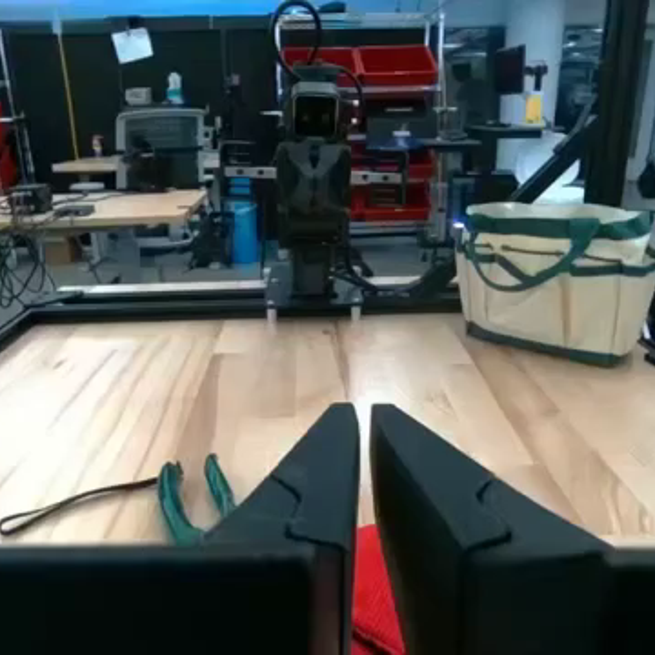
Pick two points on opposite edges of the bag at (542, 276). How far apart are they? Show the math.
Physical size ~ 19.5 cm
Edges: (456, 262), (652, 294)
Size in pixels = sqrt((652 - 456)**2 + (294 - 262)**2) = 199 px
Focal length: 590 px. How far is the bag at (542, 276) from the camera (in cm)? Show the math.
Depth = focal length * physical size / size in pixels = 590 * 19.5 / 199 = 57.8 cm
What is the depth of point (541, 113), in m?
3.674
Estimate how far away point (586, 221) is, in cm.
54.6
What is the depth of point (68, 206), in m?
2.192
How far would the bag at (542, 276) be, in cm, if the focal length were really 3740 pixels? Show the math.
Depth = focal length * physical size / size in pixels = 3740 * 19.5 / 199 = 366.5 cm
